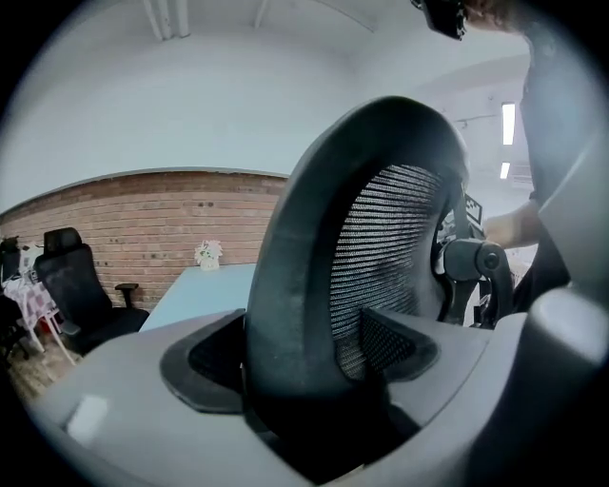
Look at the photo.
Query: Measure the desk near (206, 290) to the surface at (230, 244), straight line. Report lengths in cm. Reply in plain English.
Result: 42.2 cm
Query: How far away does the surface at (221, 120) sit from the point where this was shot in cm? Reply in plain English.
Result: The camera is 69.3 cm from the surface at (221, 120).
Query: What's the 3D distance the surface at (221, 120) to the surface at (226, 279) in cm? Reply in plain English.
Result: roughly 102.6 cm
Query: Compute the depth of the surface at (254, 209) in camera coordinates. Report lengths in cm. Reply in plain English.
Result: 102.3 cm from the camera.
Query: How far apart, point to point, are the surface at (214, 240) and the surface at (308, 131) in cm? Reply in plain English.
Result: Close to 107.8 cm.
